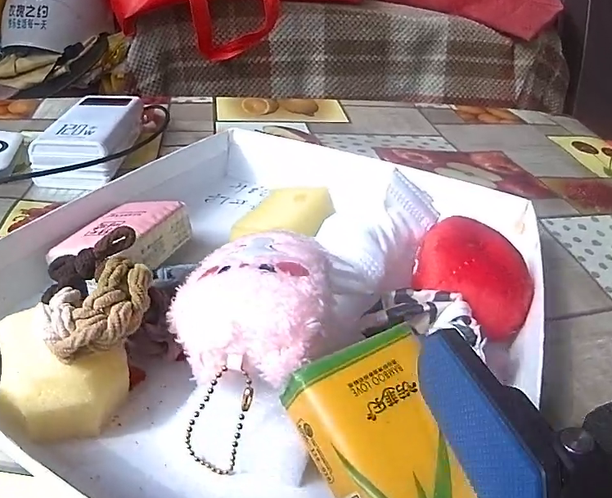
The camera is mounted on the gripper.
The spot at pixel <592, 1> is less than 1000 millimetres from camera, true?
Yes

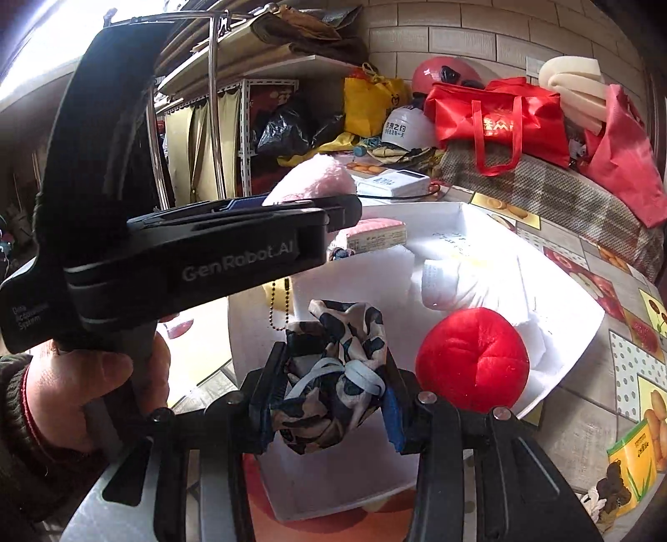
The spot at pixel <527, 218> is less than 200 millimetres from camera, true?
No

